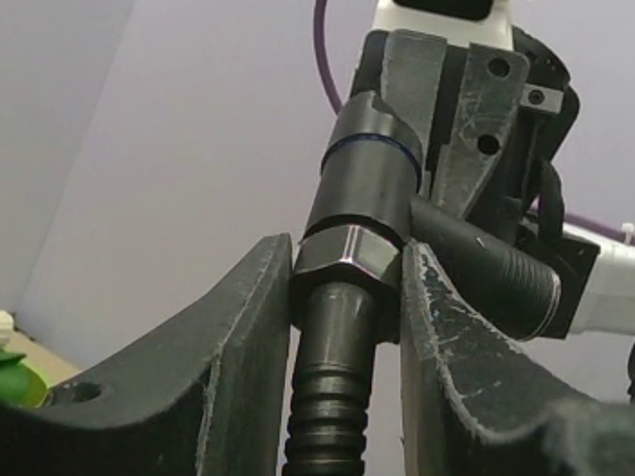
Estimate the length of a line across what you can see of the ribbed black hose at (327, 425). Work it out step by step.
Physical span ≈ 1.3 cm
Edges: (289, 422), (364, 429)
Span in the image = √((364 - 289)² + (429 - 422)²) = 75 px
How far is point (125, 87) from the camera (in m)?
1.00
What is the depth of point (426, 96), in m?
0.24
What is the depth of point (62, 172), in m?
1.01
